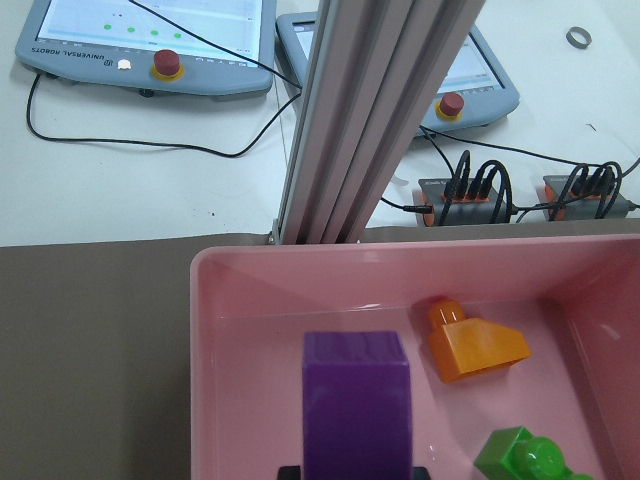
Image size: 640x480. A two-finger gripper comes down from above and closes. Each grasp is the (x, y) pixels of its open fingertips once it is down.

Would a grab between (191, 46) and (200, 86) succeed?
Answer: No

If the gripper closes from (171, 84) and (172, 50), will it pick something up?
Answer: Yes

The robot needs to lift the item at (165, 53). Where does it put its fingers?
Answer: [[146, 67], [189, 66]]

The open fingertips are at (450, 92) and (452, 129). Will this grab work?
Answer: Yes

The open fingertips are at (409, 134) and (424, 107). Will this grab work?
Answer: No

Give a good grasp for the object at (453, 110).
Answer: [[431, 101], [465, 119]]

